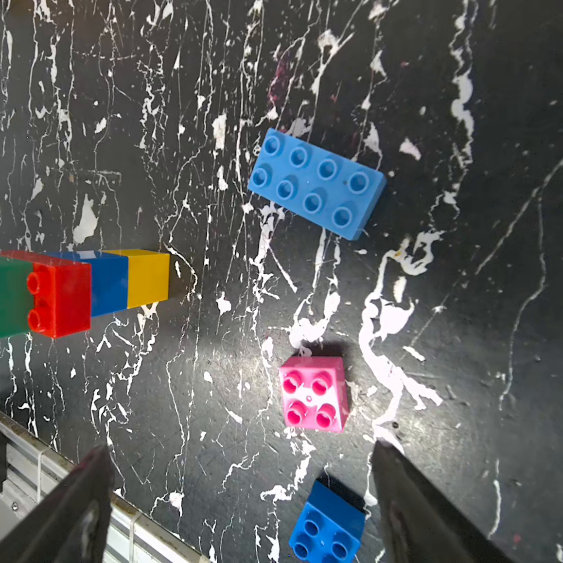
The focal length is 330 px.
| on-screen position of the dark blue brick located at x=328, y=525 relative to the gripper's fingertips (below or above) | Below. |
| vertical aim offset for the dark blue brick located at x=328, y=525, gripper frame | 10.3 centimetres down. |
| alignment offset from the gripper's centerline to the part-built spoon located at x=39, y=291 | 9.6 centimetres left, 1.5 centimetres up. |
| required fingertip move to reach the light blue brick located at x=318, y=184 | 3.4 centimetres right, 5.3 centimetres up, 10.0 centimetres forward. |
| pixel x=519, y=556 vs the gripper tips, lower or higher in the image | Lower. |
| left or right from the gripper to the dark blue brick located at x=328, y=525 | Right. |
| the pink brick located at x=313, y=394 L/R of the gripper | Right. |
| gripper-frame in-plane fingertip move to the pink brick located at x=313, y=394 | 3.4 centimetres right, 4.1 centimetres down. |
